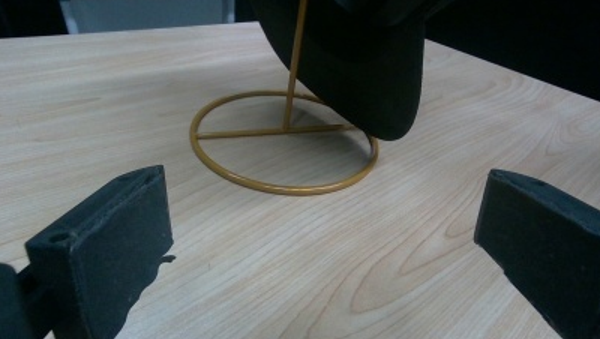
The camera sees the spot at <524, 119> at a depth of 38 cm.
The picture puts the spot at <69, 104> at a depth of 28 cm.
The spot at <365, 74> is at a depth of 21 cm.
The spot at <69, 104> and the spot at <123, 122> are 6 cm apart.
